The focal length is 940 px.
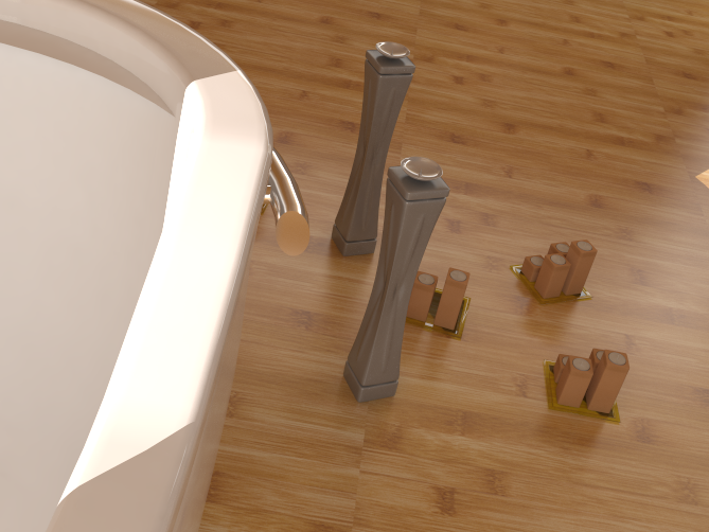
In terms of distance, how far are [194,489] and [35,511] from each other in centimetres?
60

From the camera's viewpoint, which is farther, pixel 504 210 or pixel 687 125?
pixel 687 125

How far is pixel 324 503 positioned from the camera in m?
1.52

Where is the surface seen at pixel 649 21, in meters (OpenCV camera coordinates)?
(1.17, -0.97, 3.67)

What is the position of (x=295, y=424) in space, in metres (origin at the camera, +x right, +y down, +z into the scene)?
(-0.10, 0.28, 1.65)

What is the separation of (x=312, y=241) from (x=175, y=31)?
923 millimetres

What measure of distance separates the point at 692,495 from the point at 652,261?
0.74 meters

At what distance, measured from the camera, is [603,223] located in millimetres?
2371

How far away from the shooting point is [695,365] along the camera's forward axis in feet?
6.46

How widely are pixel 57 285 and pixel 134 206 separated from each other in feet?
0.70

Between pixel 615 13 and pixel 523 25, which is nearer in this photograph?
pixel 523 25

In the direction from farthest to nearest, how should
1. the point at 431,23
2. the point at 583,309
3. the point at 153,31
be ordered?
the point at 431,23 > the point at 583,309 > the point at 153,31

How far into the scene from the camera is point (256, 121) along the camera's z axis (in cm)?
106

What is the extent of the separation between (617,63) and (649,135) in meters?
0.53

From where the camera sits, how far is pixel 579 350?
1.94m

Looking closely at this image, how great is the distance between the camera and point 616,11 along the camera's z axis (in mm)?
3706

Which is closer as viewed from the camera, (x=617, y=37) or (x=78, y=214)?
(x=78, y=214)

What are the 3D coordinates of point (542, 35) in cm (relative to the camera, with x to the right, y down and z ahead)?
(68, -83, 335)

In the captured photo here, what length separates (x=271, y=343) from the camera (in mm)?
1804

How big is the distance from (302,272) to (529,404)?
0.55 metres

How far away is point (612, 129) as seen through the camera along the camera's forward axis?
282 centimetres

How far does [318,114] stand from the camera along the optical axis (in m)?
2.57

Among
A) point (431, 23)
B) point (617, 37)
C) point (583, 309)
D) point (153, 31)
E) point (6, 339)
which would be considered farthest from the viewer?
point (617, 37)
